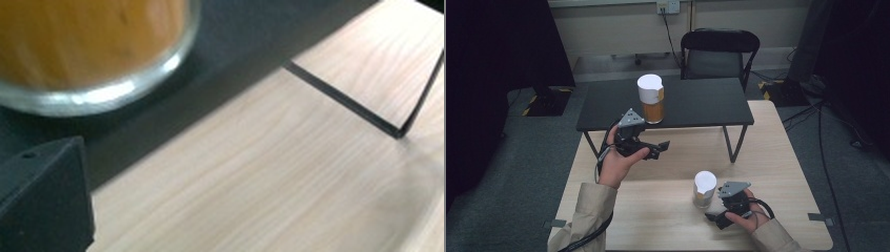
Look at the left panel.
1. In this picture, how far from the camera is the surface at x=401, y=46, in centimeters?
Estimated at 45.4 centimeters.
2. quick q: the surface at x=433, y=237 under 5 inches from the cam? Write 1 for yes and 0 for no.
0
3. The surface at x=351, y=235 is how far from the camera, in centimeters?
It's 29.9 centimeters away.
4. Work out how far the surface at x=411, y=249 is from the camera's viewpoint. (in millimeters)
Roughly 292 millimeters.
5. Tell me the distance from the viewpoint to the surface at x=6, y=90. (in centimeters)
About 12.1 centimeters from the camera.
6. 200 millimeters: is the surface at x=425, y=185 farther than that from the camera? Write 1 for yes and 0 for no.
1
